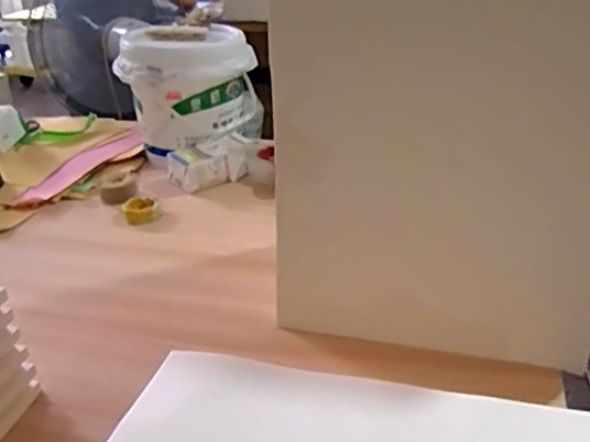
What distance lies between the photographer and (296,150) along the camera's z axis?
0.715 metres

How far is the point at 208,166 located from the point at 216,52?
219 millimetres

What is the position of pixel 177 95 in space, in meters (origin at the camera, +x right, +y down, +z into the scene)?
(-0.221, -0.238, 1.167)

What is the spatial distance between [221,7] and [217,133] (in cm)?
167.8

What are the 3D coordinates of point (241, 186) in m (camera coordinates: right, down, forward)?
(-0.102, -0.066, 1.183)

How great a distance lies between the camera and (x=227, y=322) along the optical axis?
0.831 meters

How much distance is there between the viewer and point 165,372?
52.5 cm

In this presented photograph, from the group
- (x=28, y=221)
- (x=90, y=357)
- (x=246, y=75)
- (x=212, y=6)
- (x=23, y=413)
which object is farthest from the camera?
(x=212, y=6)

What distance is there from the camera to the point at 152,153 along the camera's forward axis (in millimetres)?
1283

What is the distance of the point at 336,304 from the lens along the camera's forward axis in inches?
30.91

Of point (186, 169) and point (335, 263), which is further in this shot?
point (186, 169)

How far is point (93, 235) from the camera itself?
3.359 feet

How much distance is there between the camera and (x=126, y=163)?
1.252 meters

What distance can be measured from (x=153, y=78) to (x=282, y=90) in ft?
1.751

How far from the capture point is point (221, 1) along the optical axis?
2.673 meters

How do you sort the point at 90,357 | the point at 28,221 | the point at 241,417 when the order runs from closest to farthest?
1. the point at 241,417
2. the point at 90,357
3. the point at 28,221

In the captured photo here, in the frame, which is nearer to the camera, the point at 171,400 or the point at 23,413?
the point at 171,400

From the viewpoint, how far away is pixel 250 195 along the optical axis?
1161 millimetres

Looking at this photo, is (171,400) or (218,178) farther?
(218,178)

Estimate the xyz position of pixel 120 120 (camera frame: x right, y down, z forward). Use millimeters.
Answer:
(-419, -242, 1484)

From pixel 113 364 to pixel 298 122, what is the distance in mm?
365

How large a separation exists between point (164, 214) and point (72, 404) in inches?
17.34

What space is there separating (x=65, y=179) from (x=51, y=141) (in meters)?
0.190
